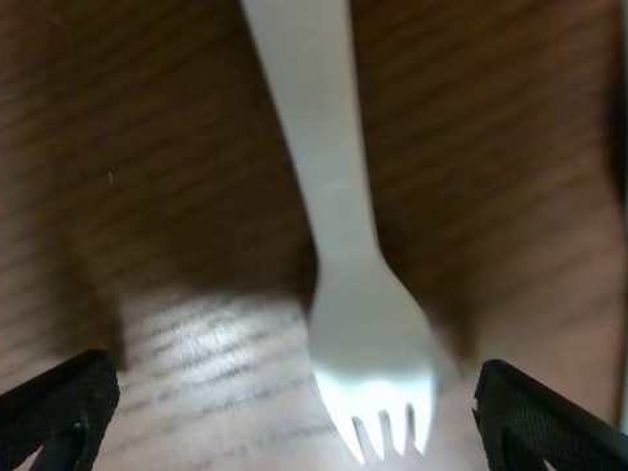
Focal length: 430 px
Distance from the counter near column 9, row 170 to the white fork near column 356, row 314? Use a full sentence.
The actual distance between the white fork near column 356, row 314 and the counter near column 9, row 170 is close to 0.078 meters.
Pick the nearer of the counter near column 9, row 170 and pixel column 463, row 386. Use a full sentence.
Of the counter near column 9, row 170 and pixel column 463, row 386, the shallower in depth is the counter near column 9, row 170.
From where this photo was taken, how far away is pixel column 152, row 346? Use a full sentence.
The image puts pixel column 152, row 346 at a depth of 0.096 meters.
What is the distance between the camera and pixel column 517, row 386? Use a full sentence.
Pixel column 517, row 386 has a depth from the camera of 0.081 meters.
